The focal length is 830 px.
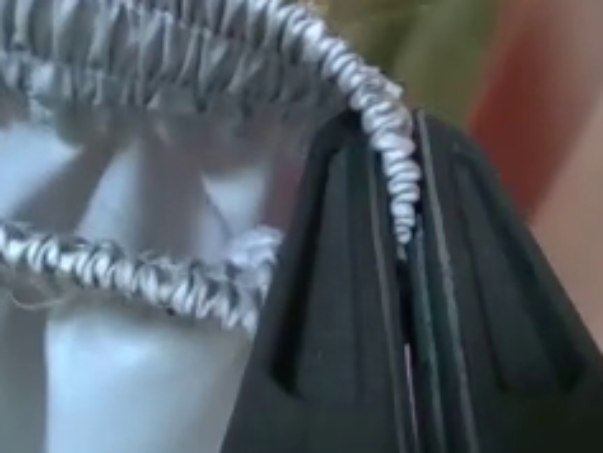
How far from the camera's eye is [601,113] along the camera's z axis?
0.61 metres

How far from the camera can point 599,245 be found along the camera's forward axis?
26.41 inches

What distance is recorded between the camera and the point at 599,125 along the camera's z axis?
612mm

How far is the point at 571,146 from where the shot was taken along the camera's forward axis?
0.63 metres
